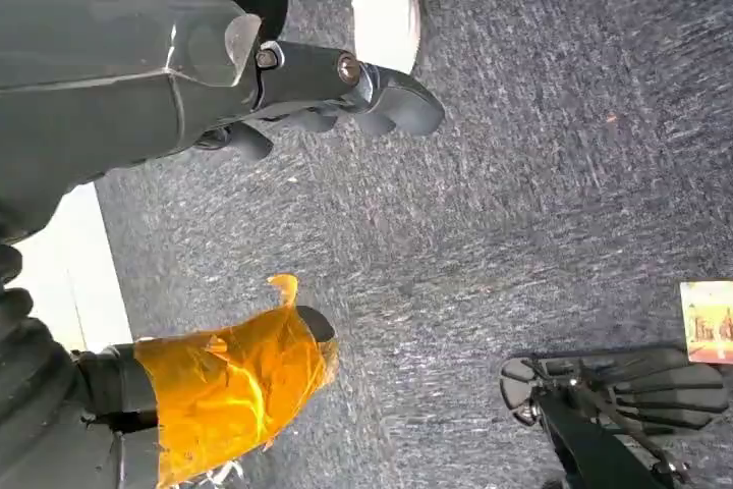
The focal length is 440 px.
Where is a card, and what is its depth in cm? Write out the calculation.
Position in the image: (716, 321)
Edges: (716, 280), (719, 364)
Apparent span = sqrt((719 - 716)**2 + (364 - 280)**2) = 84 px
Actual span ~ 9.0 cm
Distance = focal length * actual span / apparent span = 440 * 9.0 / 84 = 47.1 cm
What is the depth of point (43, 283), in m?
1.192
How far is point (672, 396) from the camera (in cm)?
48.9
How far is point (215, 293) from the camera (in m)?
1.017
